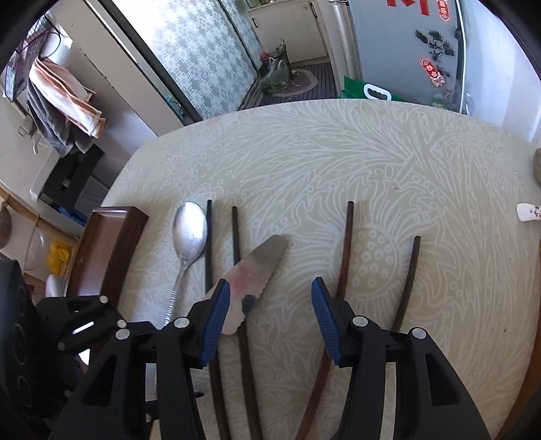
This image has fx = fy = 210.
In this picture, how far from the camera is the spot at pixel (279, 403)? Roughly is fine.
4 inches

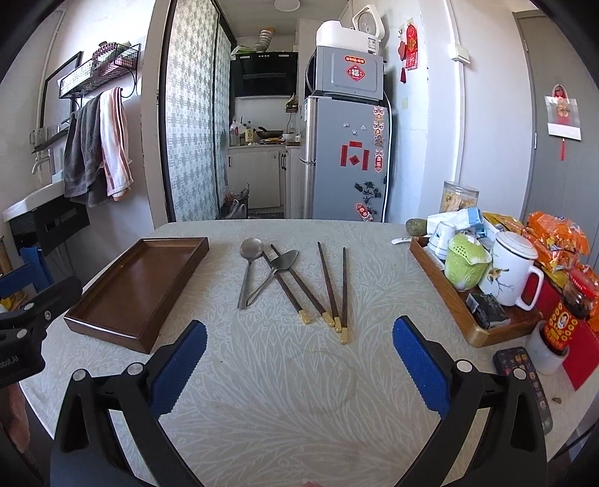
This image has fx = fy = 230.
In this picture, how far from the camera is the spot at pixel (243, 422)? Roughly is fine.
7 inches

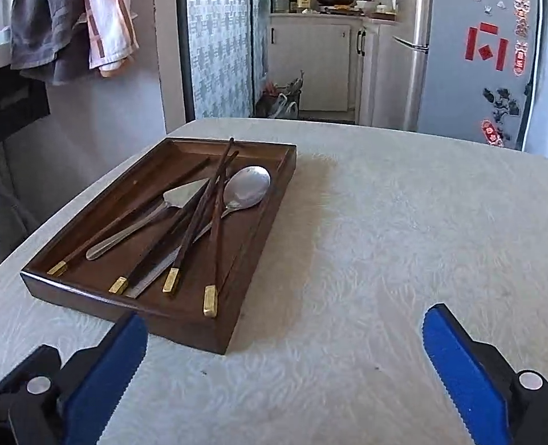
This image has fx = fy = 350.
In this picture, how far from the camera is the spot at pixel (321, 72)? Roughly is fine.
85 inches

